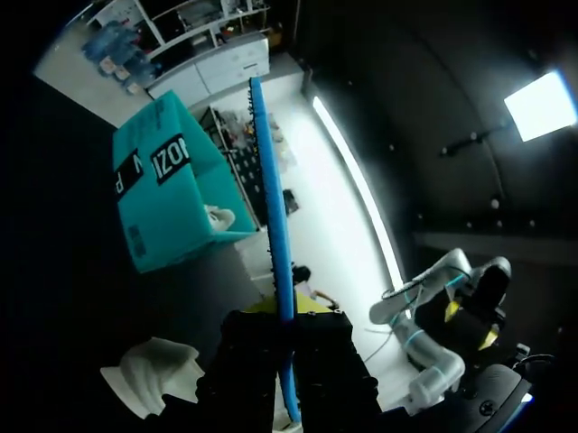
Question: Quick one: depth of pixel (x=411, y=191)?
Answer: about 2.83 m

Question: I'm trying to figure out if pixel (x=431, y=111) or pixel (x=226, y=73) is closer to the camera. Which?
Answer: pixel (x=431, y=111)

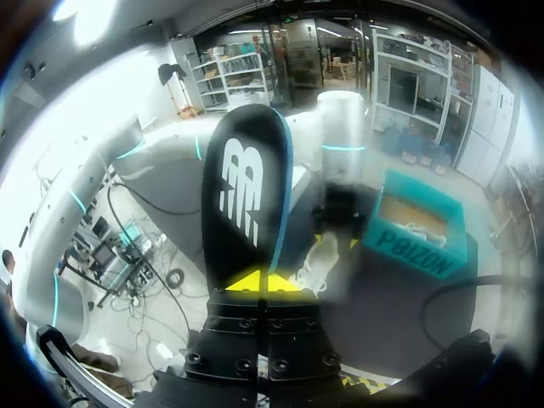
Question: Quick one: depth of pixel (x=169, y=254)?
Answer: about 1.59 m

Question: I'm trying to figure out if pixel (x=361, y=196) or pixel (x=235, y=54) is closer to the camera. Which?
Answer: pixel (x=361, y=196)

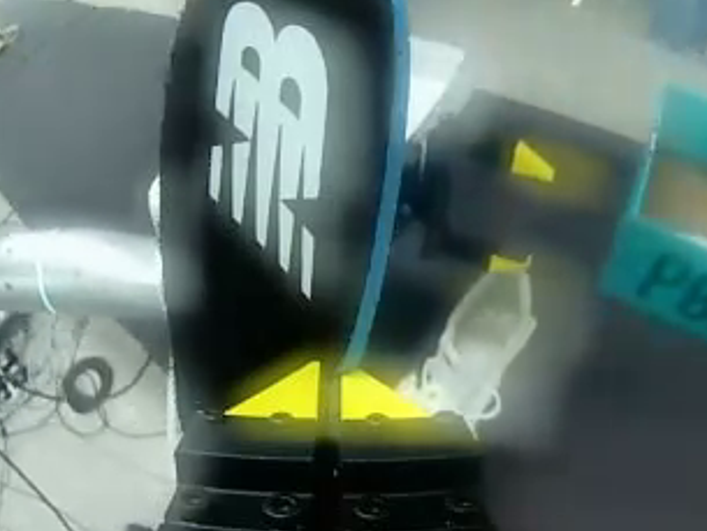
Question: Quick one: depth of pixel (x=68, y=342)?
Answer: about 1.57 m

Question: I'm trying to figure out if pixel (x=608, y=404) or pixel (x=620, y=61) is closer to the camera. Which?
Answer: pixel (x=608, y=404)

